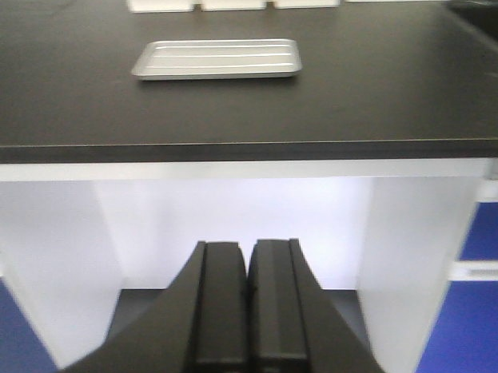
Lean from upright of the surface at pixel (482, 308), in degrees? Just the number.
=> 1
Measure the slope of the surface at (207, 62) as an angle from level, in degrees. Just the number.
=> 1
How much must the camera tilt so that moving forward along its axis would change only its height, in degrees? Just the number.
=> 51
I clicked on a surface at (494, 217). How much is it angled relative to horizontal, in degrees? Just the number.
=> 86
